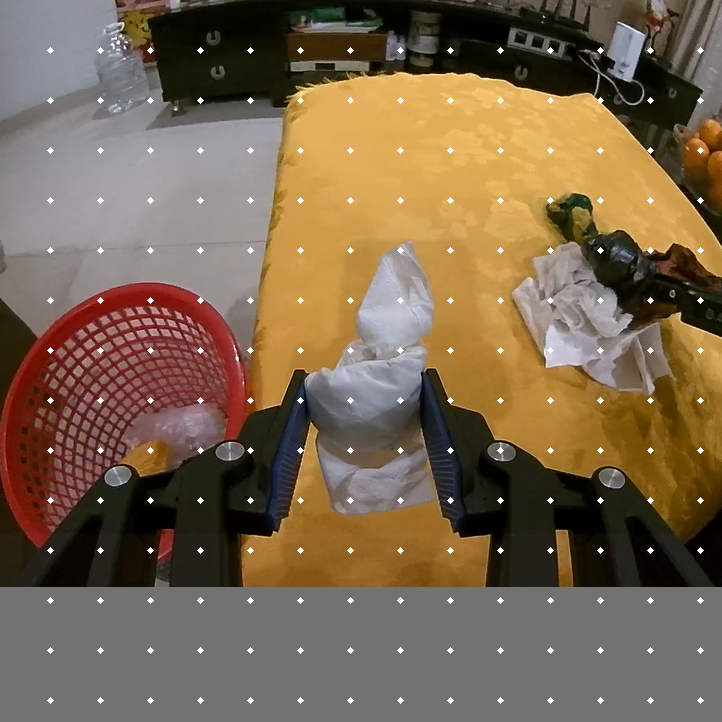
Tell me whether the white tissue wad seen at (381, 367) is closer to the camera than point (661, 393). yes
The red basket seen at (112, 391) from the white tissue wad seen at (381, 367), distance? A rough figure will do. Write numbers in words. thirty centimetres
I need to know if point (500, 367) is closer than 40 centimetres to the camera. yes
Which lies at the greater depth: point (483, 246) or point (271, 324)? point (483, 246)
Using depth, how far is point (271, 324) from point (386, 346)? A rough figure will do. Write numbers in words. fifteen centimetres
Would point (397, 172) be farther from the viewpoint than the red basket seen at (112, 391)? yes
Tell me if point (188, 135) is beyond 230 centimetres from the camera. no
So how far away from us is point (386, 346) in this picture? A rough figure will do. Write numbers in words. eleven centimetres
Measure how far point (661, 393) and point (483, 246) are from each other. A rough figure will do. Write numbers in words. twenty centimetres
